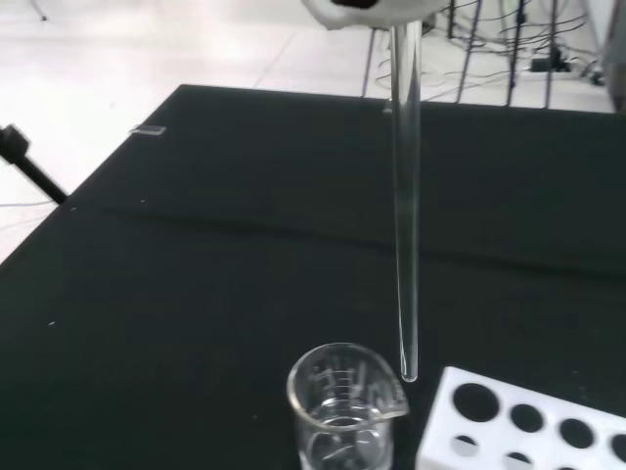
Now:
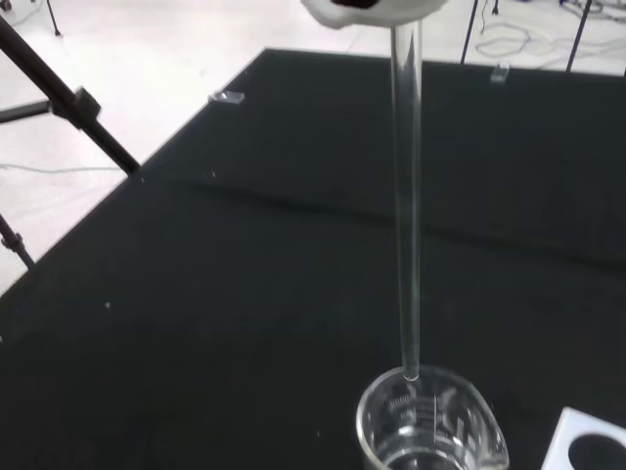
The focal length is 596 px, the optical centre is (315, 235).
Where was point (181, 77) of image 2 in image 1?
[89, 111]
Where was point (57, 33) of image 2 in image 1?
out of view
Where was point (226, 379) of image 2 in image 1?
[169, 380]
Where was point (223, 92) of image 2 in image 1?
[143, 126]
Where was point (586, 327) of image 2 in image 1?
[469, 312]
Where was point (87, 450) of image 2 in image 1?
[44, 452]
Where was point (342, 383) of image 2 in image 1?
[273, 374]
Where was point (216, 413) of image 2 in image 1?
[162, 410]
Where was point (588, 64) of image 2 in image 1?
[474, 94]
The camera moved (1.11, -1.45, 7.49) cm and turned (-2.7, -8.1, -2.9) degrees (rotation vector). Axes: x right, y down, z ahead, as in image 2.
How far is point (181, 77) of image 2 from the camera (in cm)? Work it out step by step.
Same point in image 1: (89, 111)
Lens distortion: small
Corrected for the turn = (89, 111) rotated by (2.7, 8.1, 2.9) degrees = (186, 78)
Disparity in x = 186 - 181 = 5 px, too small to triangulate
Estimated depth ≈ 249.5 cm
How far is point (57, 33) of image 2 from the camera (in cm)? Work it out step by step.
Same point in image 1: out of view, so can't triangulate
Estimated depth ≈ 299.8 cm
